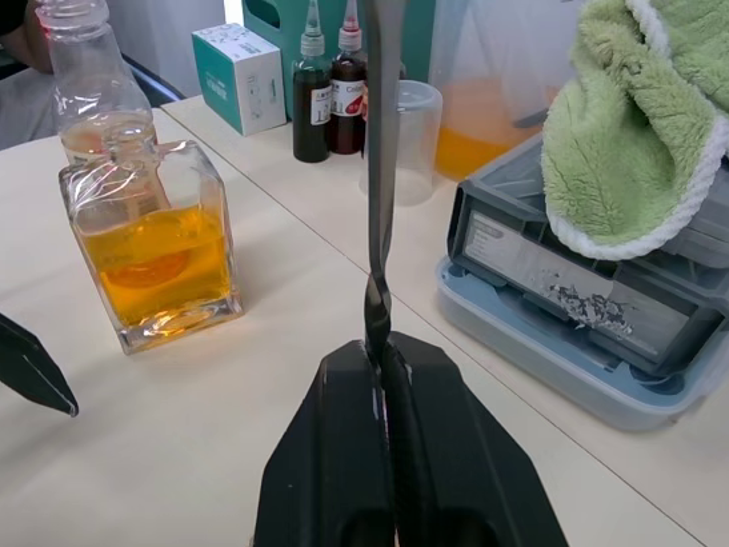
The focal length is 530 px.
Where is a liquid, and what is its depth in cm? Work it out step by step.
Location: (160, 266)
Opposite edges: (104, 291), (223, 253)
Size in pixels = √((223 - 104)² + (291 - 253)²) = 125 px
True size ≈ 7.6 cm
Distance = focal length × true size / size in pixels = 530 × 7.6 / 125 = 32.2 cm
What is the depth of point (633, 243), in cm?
25.5
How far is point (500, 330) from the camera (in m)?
0.334
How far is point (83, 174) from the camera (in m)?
0.295
